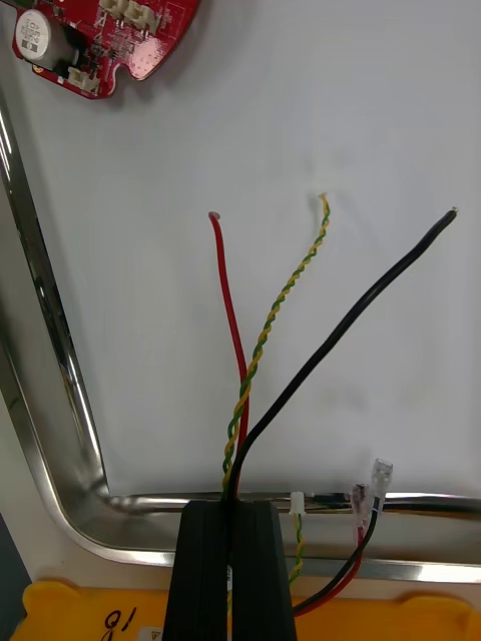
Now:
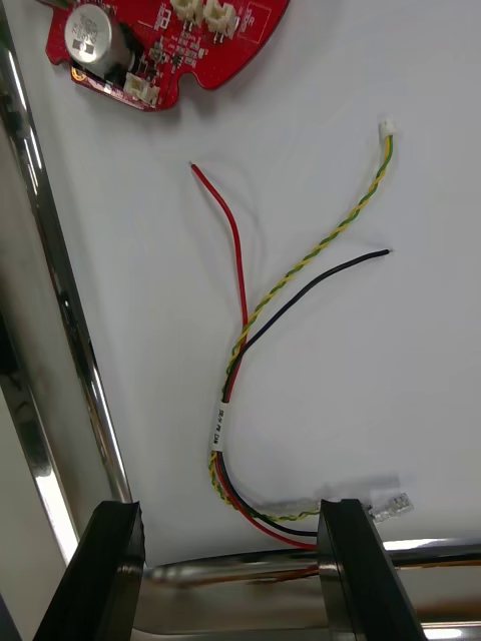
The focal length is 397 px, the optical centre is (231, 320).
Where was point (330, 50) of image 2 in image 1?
[249, 41]
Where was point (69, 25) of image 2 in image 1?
[18, 27]
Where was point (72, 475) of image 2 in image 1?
[40, 408]
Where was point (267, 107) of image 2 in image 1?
[196, 93]
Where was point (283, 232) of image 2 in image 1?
[214, 205]
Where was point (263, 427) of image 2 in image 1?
[204, 379]
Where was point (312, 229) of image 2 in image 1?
[239, 203]
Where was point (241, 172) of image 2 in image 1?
[176, 152]
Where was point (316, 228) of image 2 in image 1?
[243, 202]
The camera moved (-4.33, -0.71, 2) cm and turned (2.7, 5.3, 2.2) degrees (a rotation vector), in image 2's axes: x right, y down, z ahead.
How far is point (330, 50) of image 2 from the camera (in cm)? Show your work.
In image 1: (249, 41)
Lens distortion: small
Without the rotation = (249, 41) rotated by (-2.7, -5.3, -2.2) degrees = (202, 68)
Parallax in x = 202 - 330 = -128 px
Pixels from centre = 202 - 231 = -29 px
Depth = (focal length × move right - pixels from centre × move ahead) / parallax = (397 × (-4.33) - (-29) × 2) / (-128) = (-1719.01 - (-58)) / (-128) = -1661.01 / (-128) = 13.0 cm
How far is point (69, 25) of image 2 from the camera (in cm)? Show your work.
In image 1: (18, 27)
Lens distortion: small
Without the rotation = (18, 27) rotated by (-2.7, -5.3, -2.2) degrees = (-35, 49)
Parallax in x = -35 - 69 = -104 px
Pixels from centre = -35 - 231 = -266 px
Depth = (focal length × move right - pixels from centre × move ahead) / parallax = (397 × (-4.33) - (-266) × 2) / (-104) = (-1719.01 - (-532)) / (-104) = -1187.01 / (-104) = 11.4 cm
